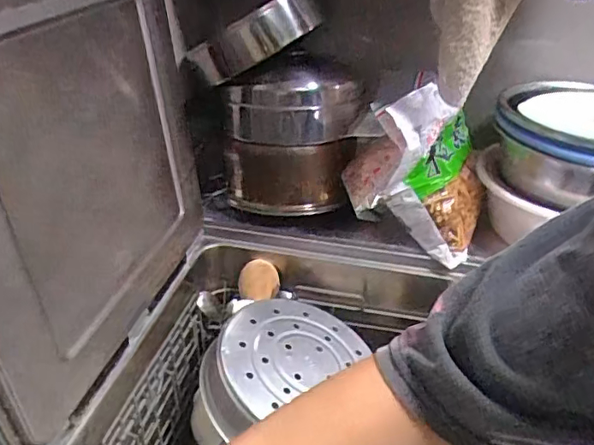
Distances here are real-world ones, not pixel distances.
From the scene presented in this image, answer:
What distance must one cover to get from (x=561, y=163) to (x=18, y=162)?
66.3 centimetres

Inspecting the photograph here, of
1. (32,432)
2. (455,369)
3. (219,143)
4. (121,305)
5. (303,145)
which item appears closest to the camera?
(455,369)

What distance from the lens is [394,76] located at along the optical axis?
0.958 m

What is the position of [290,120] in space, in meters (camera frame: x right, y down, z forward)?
(-0.009, -0.149, 0.809)

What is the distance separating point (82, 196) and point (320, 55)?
46.9 centimetres

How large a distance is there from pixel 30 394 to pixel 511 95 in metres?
0.758

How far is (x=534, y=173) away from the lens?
0.811m

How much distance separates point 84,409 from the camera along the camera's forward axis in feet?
1.930

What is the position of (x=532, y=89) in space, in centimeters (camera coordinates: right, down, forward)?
(36.3, -20.5, 85.4)

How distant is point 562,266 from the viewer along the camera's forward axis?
0.261m

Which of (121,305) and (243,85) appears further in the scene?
(243,85)

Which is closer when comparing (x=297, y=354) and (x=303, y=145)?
(x=297, y=354)

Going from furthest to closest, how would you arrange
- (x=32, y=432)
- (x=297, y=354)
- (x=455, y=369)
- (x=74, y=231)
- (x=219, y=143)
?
(x=219, y=143)
(x=297, y=354)
(x=74, y=231)
(x=32, y=432)
(x=455, y=369)

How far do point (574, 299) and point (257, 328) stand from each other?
0.554m

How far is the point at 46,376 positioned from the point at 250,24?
0.510 metres

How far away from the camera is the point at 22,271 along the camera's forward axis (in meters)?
0.471

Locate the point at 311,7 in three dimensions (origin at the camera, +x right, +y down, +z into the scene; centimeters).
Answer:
(2.0, -30.4, 78.4)

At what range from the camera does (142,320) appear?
0.705 m

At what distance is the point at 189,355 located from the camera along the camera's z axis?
83.0 cm

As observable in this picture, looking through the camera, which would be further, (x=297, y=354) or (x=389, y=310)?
(x=389, y=310)

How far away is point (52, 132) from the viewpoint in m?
0.506

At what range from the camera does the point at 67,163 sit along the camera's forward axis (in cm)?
53.2

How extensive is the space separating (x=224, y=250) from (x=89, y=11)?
1.354 feet
